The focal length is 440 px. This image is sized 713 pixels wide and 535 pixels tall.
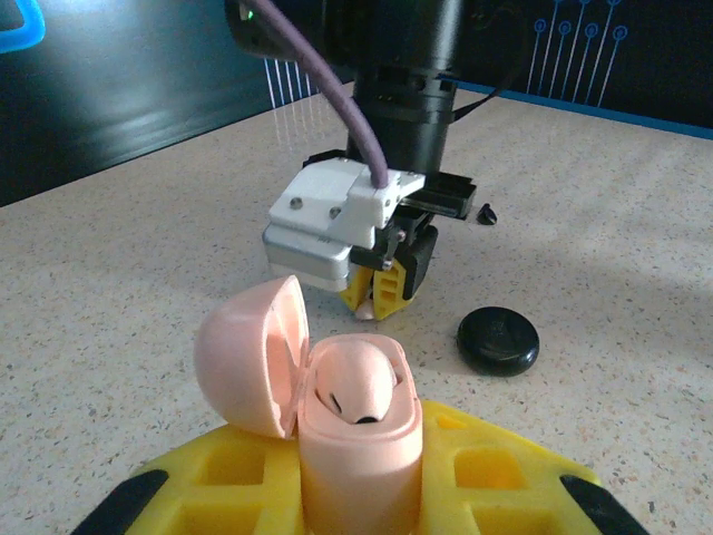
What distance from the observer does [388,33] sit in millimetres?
210

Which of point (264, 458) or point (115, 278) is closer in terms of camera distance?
point (264, 458)

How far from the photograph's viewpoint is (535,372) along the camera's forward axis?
0.263 metres

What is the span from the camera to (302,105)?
678mm

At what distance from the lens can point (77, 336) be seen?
310 mm

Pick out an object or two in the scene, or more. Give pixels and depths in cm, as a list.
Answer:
- open pink charging case [359,446]: 6.1 cm

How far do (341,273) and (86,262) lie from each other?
30.0 centimetres

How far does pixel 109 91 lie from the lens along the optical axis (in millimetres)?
507

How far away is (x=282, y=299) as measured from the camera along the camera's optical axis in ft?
0.279

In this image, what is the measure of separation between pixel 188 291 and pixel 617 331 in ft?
1.021

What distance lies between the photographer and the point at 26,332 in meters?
0.316

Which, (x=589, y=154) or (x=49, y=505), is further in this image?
(x=589, y=154)

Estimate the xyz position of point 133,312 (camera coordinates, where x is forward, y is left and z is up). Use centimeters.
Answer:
(32.6, 16.9, -3.5)

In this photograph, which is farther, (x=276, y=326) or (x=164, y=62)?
(x=164, y=62)

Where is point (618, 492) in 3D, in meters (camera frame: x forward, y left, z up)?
(0.206, -0.126, -0.108)

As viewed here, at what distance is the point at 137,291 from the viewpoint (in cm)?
34.5

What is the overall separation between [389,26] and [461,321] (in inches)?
7.39

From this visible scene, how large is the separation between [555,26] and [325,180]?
0.586 m
